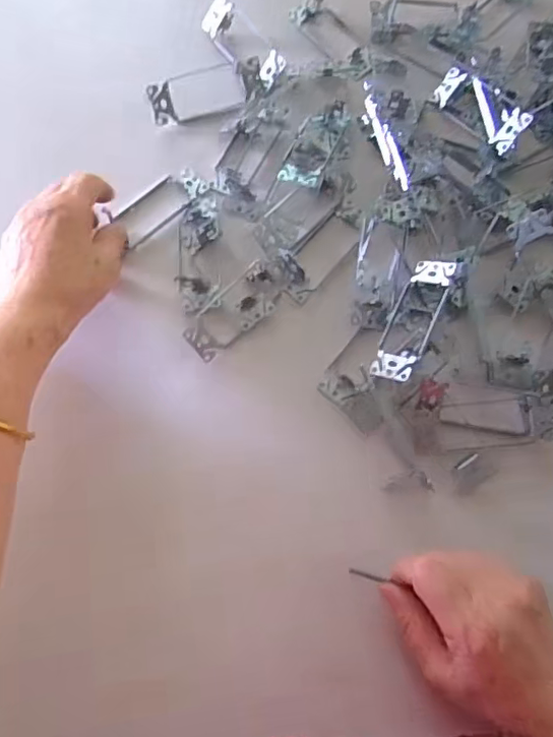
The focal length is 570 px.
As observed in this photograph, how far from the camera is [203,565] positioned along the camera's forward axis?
0.452 m

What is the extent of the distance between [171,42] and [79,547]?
0.476m

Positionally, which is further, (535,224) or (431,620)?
(535,224)

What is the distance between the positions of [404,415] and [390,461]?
37 millimetres

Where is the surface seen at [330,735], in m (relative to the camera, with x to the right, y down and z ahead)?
(0.038, 0.259, 0.401)

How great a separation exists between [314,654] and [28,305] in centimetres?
31.8

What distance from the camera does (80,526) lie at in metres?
0.446

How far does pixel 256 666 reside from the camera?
427 mm

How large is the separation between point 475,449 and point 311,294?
0.599 ft

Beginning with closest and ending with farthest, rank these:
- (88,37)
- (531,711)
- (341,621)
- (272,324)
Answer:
(531,711) → (341,621) → (272,324) → (88,37)

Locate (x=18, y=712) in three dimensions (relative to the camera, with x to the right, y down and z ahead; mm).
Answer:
(-178, 238, 393)

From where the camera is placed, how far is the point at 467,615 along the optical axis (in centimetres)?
35.0

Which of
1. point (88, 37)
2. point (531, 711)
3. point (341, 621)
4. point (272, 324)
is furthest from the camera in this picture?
point (88, 37)

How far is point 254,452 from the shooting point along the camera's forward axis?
1.517 ft

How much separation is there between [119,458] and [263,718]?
0.222 metres

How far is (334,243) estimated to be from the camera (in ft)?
1.688

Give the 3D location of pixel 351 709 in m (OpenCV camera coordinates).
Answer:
(0.053, 0.241, 0.402)

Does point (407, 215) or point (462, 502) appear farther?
point (407, 215)

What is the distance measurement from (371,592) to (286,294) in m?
0.245

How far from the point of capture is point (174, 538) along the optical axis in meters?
0.457

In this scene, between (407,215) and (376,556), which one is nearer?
(376,556)

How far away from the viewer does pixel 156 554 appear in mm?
453

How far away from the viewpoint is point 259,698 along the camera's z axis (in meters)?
0.419
